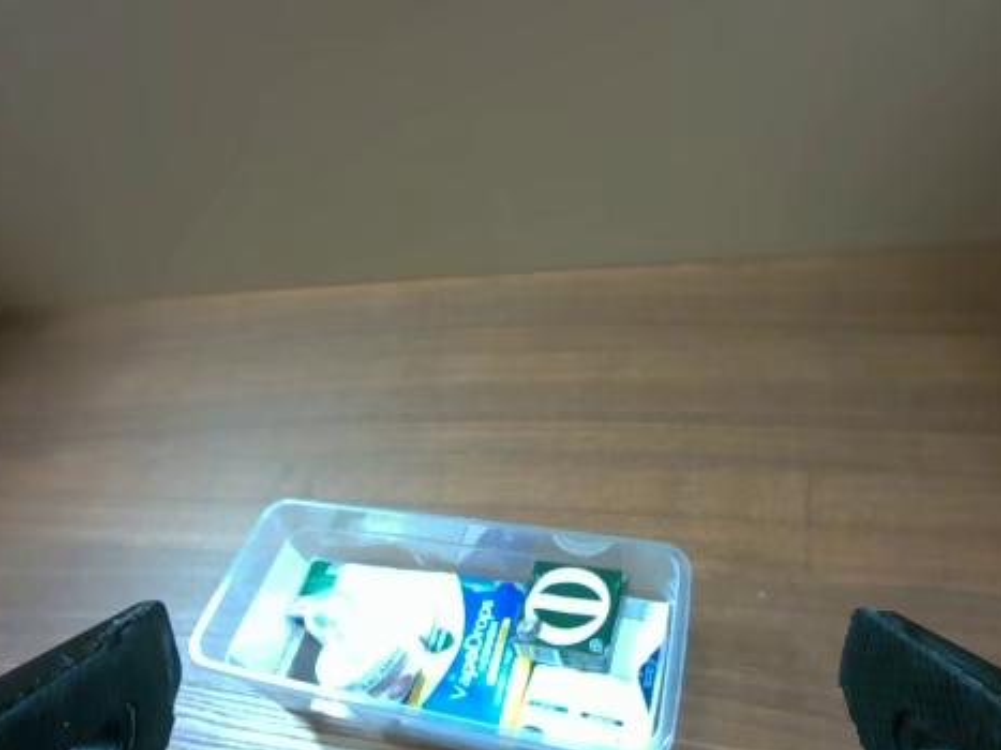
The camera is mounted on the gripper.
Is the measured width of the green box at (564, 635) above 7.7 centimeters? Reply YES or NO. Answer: NO.
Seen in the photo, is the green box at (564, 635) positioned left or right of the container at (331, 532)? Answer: Right.
